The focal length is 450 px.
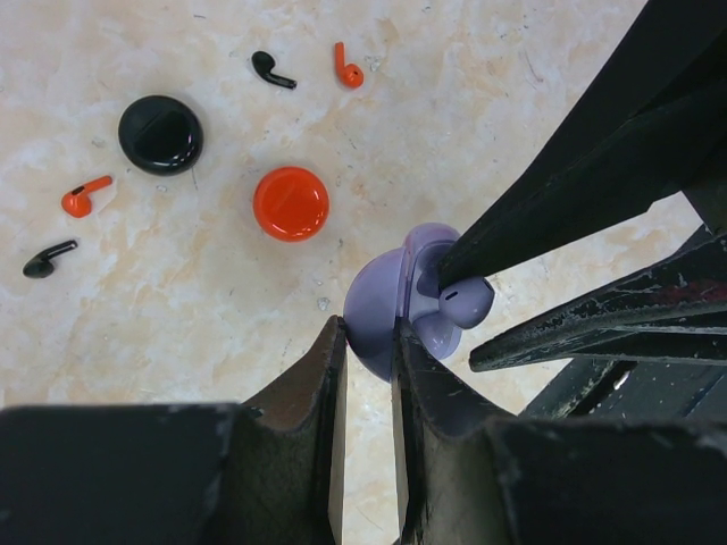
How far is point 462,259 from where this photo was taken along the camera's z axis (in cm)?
12.4

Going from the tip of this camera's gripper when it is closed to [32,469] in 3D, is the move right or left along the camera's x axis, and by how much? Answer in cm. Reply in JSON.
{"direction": "left", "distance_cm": 2.5}

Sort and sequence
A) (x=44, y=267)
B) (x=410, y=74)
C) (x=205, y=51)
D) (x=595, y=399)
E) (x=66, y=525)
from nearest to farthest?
(x=66, y=525), (x=44, y=267), (x=205, y=51), (x=410, y=74), (x=595, y=399)

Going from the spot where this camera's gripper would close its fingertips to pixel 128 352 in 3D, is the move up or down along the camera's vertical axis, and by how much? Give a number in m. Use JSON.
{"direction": "down", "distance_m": 0.032}

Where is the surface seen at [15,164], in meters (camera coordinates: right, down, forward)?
(-0.219, -0.067, 0.271)

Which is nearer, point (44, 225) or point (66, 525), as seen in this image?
point (66, 525)

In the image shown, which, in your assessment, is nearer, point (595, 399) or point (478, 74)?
point (478, 74)

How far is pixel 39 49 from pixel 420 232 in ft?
0.93

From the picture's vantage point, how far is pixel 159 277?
0.944ft

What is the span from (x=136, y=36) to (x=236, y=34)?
0.205 feet

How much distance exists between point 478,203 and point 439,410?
26.9 centimetres

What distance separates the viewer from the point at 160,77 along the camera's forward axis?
0.935ft

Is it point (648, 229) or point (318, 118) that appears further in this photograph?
point (648, 229)

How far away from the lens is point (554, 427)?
34 millimetres

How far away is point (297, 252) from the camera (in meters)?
0.30

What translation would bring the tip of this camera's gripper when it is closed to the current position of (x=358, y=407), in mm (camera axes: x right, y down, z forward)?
(-9, 76, 165)

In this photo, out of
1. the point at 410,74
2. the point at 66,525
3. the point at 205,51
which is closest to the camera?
the point at 66,525

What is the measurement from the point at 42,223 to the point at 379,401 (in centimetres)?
24.9

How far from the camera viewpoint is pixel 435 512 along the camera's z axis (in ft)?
0.19

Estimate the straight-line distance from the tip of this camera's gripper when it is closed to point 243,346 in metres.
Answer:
0.17

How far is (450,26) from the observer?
320 millimetres

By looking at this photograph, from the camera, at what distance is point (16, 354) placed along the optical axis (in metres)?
0.27

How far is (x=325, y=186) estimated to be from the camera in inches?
12.06

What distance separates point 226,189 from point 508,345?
0.24m

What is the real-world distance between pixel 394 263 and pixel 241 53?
23.6cm

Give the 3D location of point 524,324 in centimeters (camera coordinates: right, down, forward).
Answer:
(3.8, 1.3, 10.9)

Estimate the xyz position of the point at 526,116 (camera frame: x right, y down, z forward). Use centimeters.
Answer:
(11.8, -11.8, 33.2)
